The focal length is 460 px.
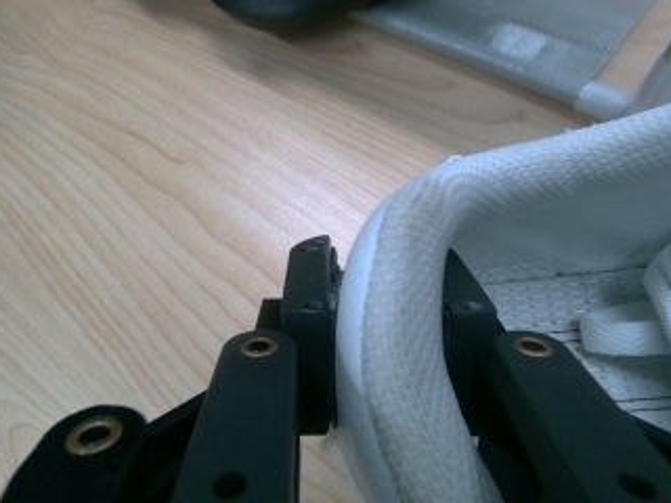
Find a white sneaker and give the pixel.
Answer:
(560, 210)

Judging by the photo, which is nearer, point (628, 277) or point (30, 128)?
point (628, 277)

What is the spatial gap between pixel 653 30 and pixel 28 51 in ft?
1.104

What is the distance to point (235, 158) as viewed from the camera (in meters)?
0.210

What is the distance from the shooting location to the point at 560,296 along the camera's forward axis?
0.458 feet

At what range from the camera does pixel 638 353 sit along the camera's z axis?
0.116m

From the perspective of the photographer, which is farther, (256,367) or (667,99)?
(667,99)

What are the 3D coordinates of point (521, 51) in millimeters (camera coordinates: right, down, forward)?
(77, -84, 190)

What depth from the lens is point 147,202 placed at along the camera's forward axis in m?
0.212

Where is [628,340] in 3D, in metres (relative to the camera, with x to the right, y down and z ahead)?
(0.076, 0.023, 0.118)

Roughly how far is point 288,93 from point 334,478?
16.7cm

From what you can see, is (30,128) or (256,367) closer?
(256,367)

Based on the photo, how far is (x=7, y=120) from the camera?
0.852 ft

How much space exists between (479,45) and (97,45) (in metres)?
0.218

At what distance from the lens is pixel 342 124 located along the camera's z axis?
0.667 ft

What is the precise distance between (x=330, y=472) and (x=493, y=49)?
0.179 meters

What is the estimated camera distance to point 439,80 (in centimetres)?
20.0

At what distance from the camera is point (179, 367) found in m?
0.177
